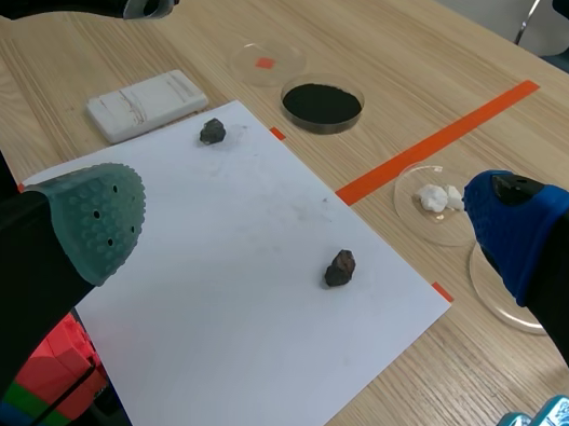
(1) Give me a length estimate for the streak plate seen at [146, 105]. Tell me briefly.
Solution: About 10.4 centimeters, I think.
